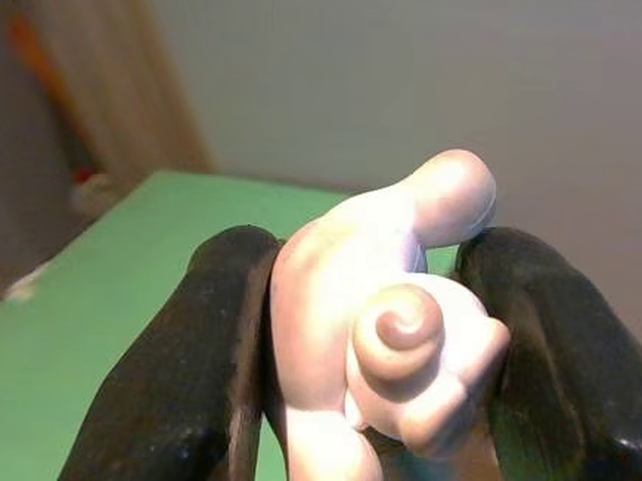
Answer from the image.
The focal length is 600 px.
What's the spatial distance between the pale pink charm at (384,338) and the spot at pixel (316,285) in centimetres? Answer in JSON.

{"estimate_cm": 1.2}

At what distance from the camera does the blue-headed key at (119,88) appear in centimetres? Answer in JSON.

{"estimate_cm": null}

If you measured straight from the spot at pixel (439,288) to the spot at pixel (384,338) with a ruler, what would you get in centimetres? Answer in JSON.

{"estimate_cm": 1.3}

